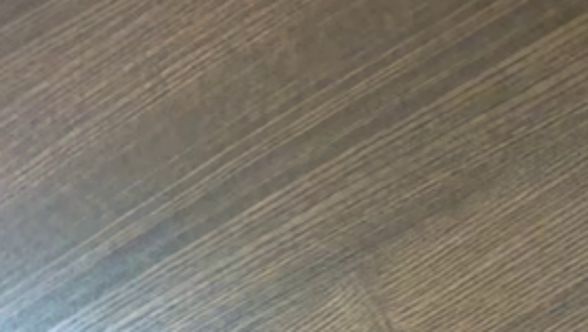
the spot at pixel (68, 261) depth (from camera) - 30.7 cm
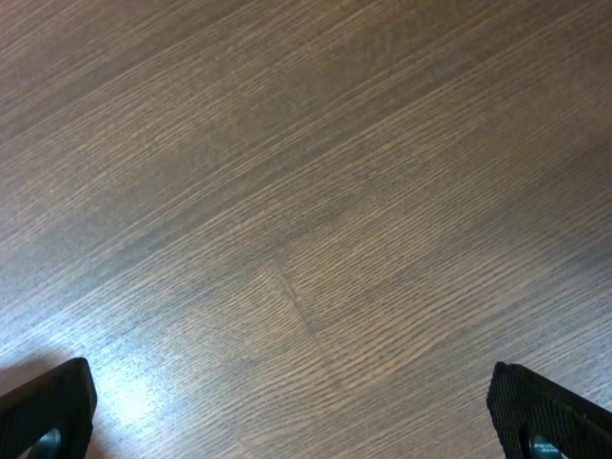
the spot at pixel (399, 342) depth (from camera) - 26.3 cm
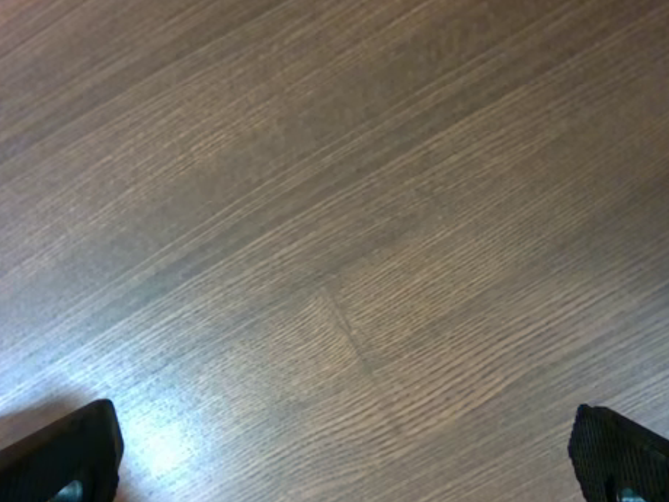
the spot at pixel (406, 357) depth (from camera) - 26.5 cm
